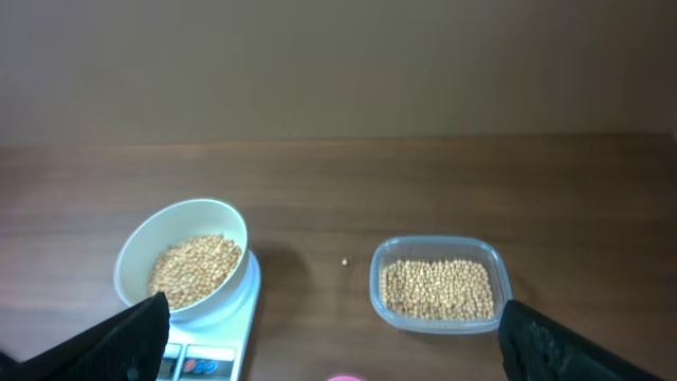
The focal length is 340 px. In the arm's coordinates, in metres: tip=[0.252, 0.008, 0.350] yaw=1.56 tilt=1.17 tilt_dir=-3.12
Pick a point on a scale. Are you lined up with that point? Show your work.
Scale: pixel (203, 356)
Spot straight below the gripper: below the image
Gap right in the image ≈ -0.193 m
Gap up in the image ≈ 0.093 m
Image right, in the arm's axes = (cos(yaw), sin(yaw)) = (cos(1.56), sin(1.56)) = (0.011, 1.000)
Image up, in the arm's axes = (-sin(yaw), cos(yaw)) = (-1.000, 0.011)
Move = gap right × image right + gap up × image up = -0.193 × (0.011, 1.000) + 0.093 × (-1.000, 0.011) = (-0.095, -0.192) m
New position = tip + move = (0.252, 0.008) + (-0.095, -0.192) = (0.157, -0.184) m
Length of the move = √((-0.095)² + (-0.192)²) = 0.214 m
Lined up (within 0.02 m)? 0.214 ≥ 0.02, so no
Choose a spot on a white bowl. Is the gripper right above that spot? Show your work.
White bowl: pixel (201, 216)
Spot straight below the gripper: below the image
Gap right in the image ≈ -0.222 m
Gap up in the image ≈ 0.269 m
Image right, in the arm's axes = (cos(yaw), sin(yaw)) = (cos(1.56), sin(1.56)) = (0.011, 1.000)
Image up, in the arm's axes = (-sin(yaw), cos(yaw)) = (-1.000, 0.011)
Move = gap right × image right + gap up × image up = -0.222 × (0.011, 1.000) + 0.269 × (-1.000, 0.011) = (-0.271, -0.219) m
New position = tip + move = (0.252, 0.008) + (-0.271, -0.219) = (-0.019, -0.211) m
Length of the move = √((-0.271)² + (-0.219)²) = 0.348 m
Lined up (within 0.02 m)? 0.348 ≥ 0.02, so no
